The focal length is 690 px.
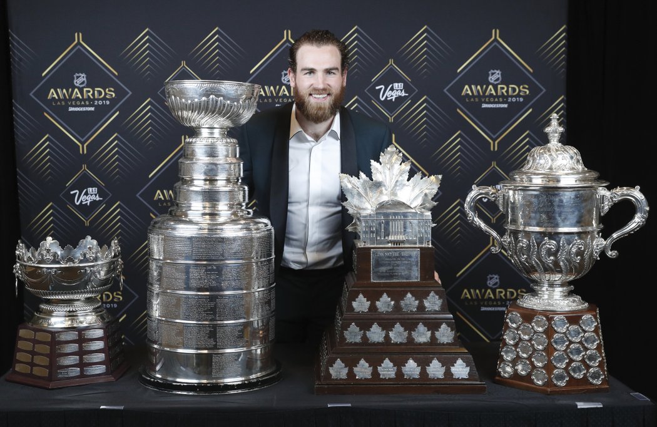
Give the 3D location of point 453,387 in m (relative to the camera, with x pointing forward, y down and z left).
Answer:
(2.20, 0.56, -0.40)

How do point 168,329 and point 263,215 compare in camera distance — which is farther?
point 263,215

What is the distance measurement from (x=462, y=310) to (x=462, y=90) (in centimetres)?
133

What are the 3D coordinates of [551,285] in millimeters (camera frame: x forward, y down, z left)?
(2328, 245, -756)

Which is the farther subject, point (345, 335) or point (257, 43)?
point (257, 43)

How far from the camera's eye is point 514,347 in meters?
2.29

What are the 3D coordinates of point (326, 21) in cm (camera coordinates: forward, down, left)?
(404, -113, 1)

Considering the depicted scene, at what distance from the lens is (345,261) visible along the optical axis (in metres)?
3.07

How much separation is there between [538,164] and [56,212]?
2.97 metres

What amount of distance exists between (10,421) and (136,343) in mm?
2194

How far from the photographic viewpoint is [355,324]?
2.23 meters

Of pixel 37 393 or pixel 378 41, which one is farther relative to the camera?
pixel 378 41

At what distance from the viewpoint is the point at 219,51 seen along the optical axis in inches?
159

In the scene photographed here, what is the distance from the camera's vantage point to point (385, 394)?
219cm

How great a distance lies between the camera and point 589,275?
12.6 feet

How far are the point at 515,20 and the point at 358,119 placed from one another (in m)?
1.48

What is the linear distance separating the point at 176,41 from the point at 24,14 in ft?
2.92

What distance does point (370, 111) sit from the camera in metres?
4.09

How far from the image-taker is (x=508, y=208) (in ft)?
7.64

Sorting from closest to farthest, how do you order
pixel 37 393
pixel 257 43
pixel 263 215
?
pixel 37 393 < pixel 263 215 < pixel 257 43

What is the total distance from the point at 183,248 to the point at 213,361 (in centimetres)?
38

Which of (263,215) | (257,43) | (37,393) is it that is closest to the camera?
(37,393)

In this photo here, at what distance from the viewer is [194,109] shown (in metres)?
2.22
